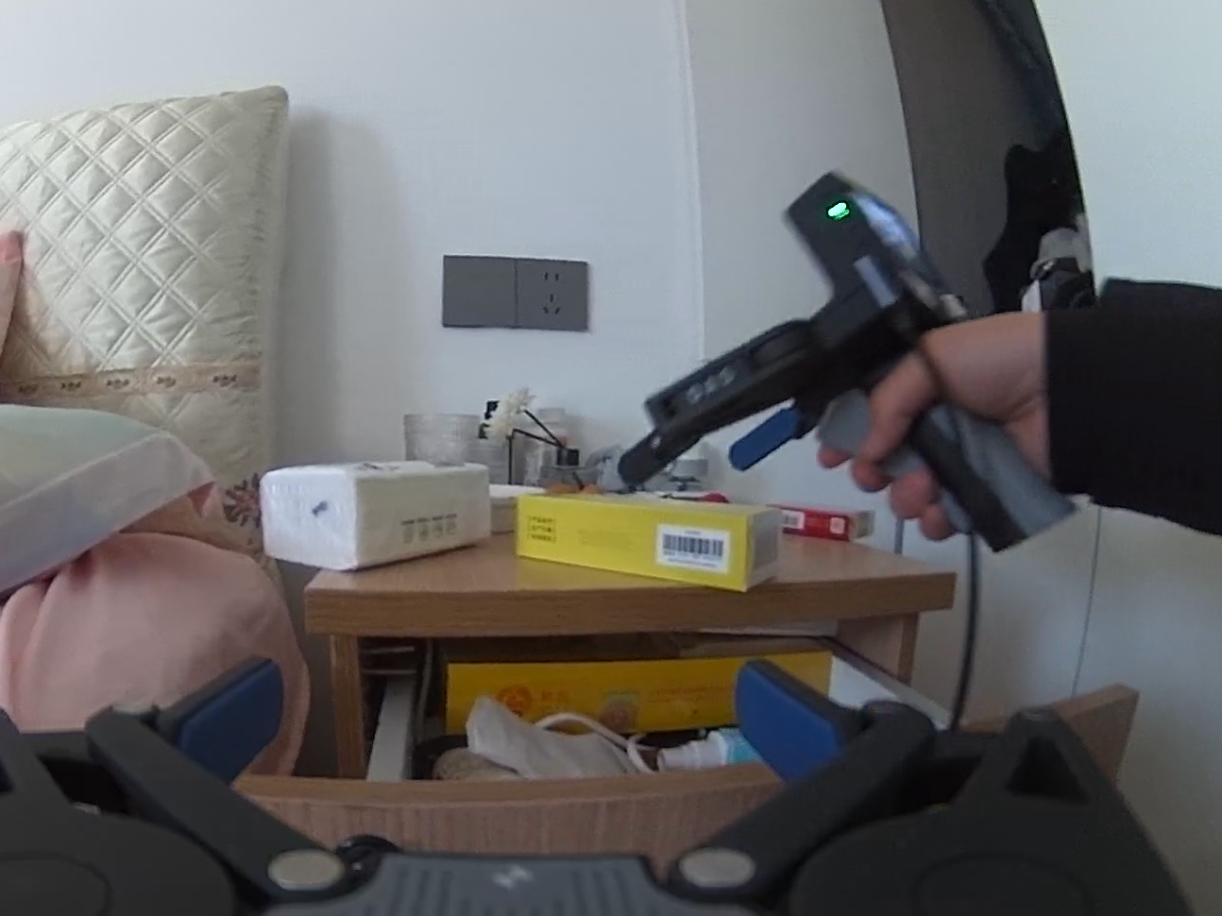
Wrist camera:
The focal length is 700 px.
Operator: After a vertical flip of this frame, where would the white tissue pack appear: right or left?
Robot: Left
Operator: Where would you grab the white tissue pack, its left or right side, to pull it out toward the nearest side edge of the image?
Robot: Left
